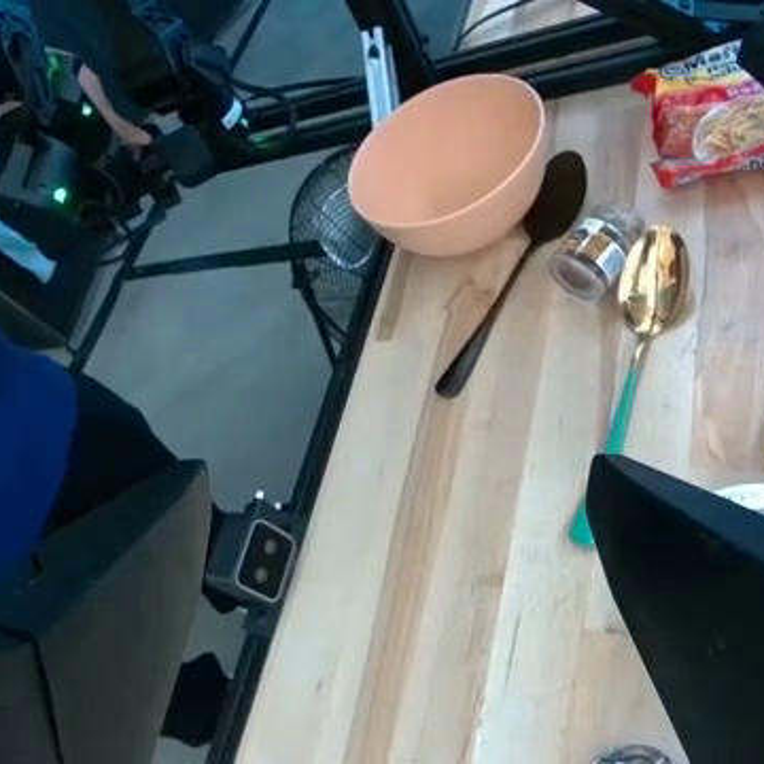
(1) To be horizontally centred in the wrist-camera photo, does the spice jar need to move right or left?
Solution: Left.
(2) Is the spice jar too wide for fingers limited to a 5.1 cm opening? Write 1 for yes and 0 for no.
Solution: 0
